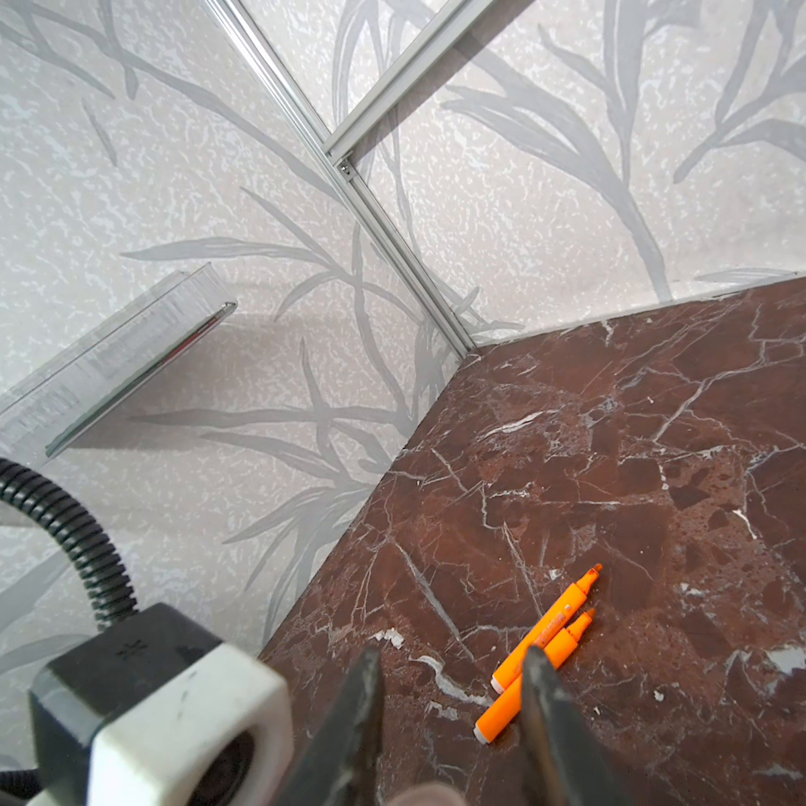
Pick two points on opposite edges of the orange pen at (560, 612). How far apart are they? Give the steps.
Real span ≈ 12.2 cm
Edges: (494, 687), (602, 566)
Apparent span = √((602 − 494)² + (687 − 566)²) = 162 px
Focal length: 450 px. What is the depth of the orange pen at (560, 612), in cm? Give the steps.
Depth = focal length × real span / apparent span = 450 × 12.2 / 162 = 33.9 cm
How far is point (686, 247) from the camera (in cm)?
55.1
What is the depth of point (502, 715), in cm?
33.2
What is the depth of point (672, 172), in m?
0.51
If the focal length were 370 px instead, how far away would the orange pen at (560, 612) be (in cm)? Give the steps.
Depth = focal length × real span / apparent span = 370 × 12.2 / 162 = 27.9 cm
